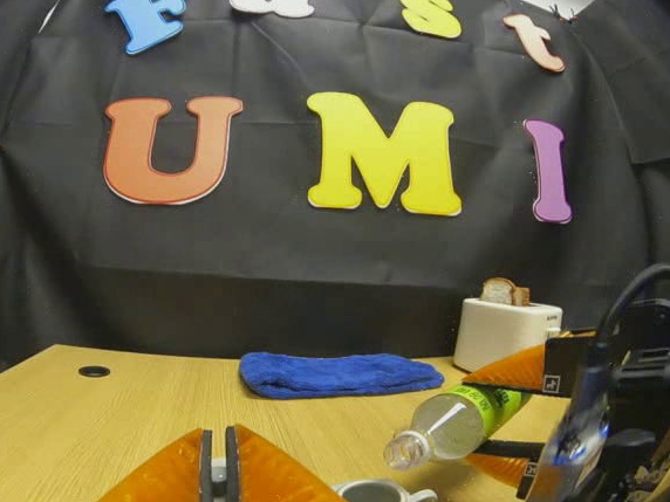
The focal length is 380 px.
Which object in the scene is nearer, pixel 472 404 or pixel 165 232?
pixel 472 404

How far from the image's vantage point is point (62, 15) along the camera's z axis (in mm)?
671

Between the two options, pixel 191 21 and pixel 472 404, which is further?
pixel 191 21

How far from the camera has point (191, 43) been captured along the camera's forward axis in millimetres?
766

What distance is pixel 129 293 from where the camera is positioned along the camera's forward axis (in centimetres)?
64.3

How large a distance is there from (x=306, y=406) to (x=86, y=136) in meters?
0.772

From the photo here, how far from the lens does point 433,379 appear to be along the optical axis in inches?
23.32

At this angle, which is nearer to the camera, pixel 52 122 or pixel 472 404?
pixel 472 404

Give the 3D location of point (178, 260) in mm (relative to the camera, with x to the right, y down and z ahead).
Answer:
(-299, 19, 674)

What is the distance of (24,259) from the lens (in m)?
0.598

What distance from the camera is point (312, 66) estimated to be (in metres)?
0.800

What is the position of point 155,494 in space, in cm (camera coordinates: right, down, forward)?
(-4.7, 8.4, 8.1)

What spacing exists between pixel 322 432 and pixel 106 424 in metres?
0.257

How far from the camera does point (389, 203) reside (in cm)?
78.3

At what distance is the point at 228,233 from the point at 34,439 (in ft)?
1.776

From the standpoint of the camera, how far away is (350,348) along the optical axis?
73.7 centimetres

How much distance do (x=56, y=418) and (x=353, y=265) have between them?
1.951ft
